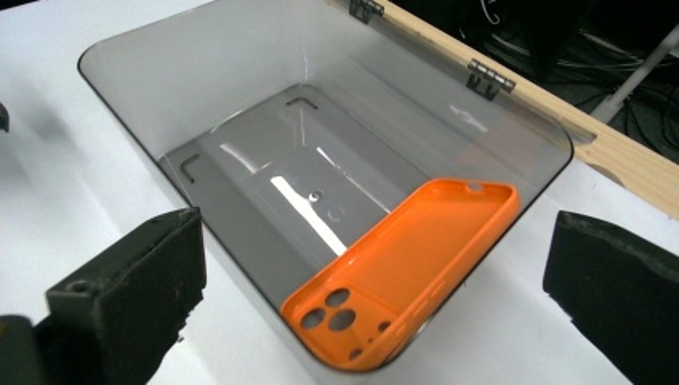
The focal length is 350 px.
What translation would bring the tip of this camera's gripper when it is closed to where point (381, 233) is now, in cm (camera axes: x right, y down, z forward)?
(2.1, 2.2, 13.4)

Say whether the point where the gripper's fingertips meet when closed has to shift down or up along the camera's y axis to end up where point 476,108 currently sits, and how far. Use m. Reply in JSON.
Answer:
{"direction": "up", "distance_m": 0.062}

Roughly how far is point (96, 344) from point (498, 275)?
241mm

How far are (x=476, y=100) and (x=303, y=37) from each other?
16.3 centimetres

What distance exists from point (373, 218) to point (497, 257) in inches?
3.61

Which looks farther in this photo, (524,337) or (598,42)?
(598,42)

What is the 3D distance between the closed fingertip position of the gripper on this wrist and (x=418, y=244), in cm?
12.5

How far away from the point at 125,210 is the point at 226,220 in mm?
75

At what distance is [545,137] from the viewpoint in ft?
0.655

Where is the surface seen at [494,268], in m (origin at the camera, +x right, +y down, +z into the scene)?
(0.108, 0.053, 0.243)

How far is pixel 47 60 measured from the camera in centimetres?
34.4

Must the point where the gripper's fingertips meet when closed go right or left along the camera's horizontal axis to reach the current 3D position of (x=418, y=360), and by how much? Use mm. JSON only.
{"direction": "right", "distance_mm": 39}

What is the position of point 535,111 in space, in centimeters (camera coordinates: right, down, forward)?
(11.1, -4.6, 19.5)

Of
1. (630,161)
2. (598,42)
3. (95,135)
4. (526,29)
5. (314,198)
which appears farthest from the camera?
(598,42)

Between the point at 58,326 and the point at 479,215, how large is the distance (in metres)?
0.214

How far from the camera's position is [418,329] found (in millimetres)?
162

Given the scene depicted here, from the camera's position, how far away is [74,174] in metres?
0.269

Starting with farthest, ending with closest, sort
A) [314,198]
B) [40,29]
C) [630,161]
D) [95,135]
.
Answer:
[40,29]
[630,161]
[95,135]
[314,198]

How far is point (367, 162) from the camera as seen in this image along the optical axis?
28.8 centimetres

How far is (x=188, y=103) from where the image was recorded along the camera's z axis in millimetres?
269

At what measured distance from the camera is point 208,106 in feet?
0.938

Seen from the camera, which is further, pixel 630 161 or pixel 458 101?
pixel 630 161

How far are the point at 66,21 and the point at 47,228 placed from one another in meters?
0.272

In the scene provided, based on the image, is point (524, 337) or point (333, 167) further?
point (333, 167)

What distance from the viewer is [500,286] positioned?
23.6 cm

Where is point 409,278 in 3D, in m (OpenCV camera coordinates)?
(0.041, 0.050, 0.205)

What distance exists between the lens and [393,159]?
29.1cm
